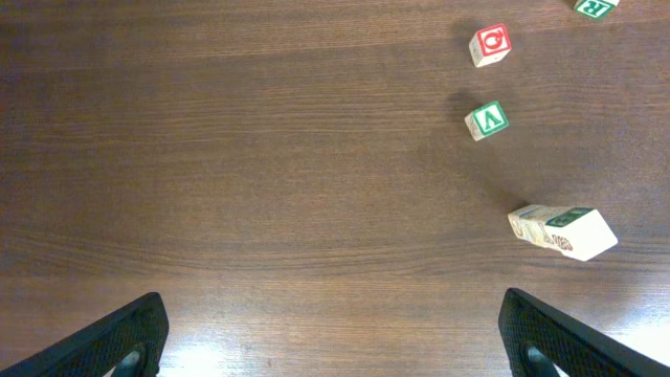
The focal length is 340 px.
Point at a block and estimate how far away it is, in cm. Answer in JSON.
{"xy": [492, 42], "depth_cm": 36.0}
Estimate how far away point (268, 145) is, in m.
0.42
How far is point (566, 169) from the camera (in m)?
0.38
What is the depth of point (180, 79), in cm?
43.4
